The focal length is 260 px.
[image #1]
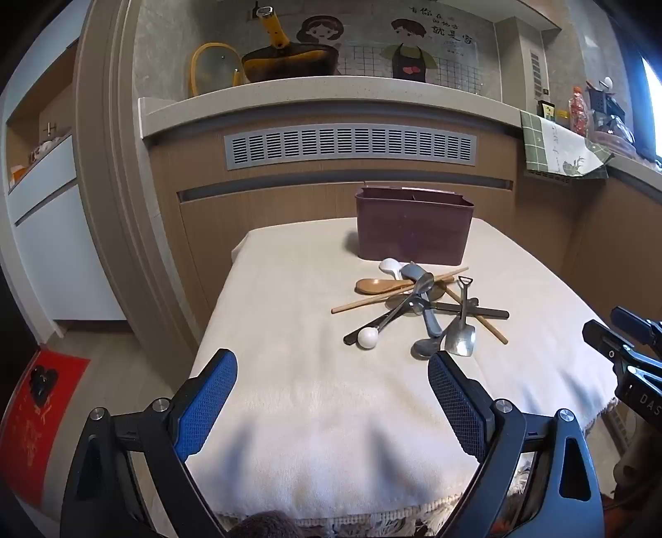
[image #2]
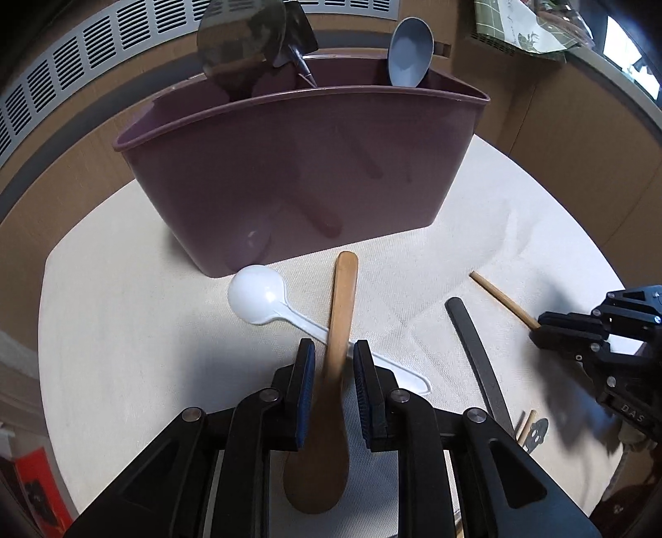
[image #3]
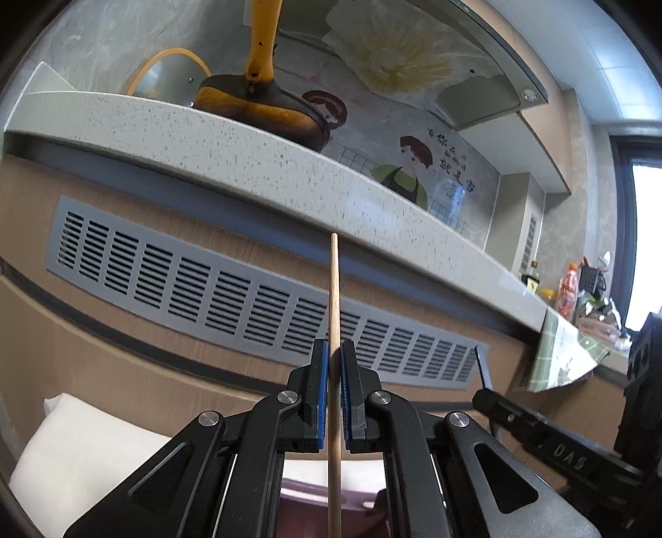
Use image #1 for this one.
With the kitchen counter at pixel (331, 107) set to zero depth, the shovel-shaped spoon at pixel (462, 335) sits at -19.3 centimeters.
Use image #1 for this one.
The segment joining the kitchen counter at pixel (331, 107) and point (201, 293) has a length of 57.5 centimeters.
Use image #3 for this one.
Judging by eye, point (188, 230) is 19.2 centimeters from the camera.
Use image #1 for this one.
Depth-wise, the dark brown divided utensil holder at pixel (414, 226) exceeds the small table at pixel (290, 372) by 13.5 centimeters.
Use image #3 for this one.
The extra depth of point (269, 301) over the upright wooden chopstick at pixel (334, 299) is 7.9 centimeters.
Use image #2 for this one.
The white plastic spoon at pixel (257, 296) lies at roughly 14.4 centimeters from the camera.
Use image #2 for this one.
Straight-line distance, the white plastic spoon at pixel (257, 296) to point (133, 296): 10.2 centimeters.
